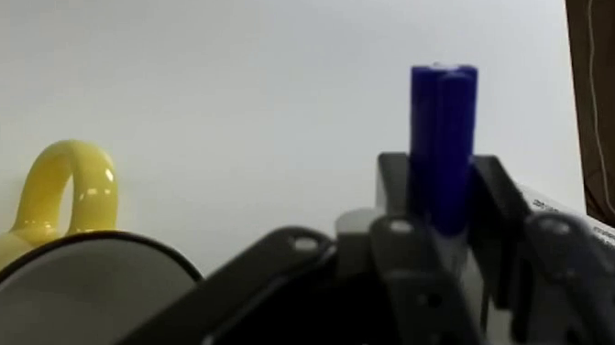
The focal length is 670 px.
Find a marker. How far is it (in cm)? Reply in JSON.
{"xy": [444, 123], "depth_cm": 14.5}
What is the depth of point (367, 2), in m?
0.436
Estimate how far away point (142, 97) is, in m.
0.325
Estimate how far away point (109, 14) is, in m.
0.315
